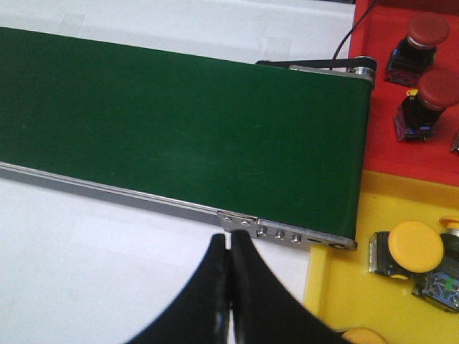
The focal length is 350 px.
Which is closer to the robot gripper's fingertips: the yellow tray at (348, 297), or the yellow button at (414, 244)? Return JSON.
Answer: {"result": "yellow button"}
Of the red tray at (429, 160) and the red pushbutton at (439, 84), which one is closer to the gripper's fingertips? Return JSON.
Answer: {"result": "red pushbutton"}
